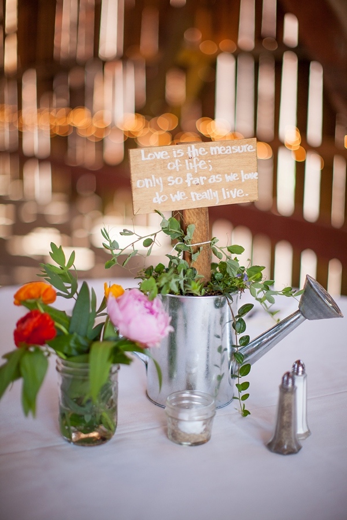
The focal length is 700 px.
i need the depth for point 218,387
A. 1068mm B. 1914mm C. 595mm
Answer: A. 1068mm
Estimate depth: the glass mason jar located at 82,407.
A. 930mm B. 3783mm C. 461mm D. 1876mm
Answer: A. 930mm
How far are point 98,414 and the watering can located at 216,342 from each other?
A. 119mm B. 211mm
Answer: B. 211mm
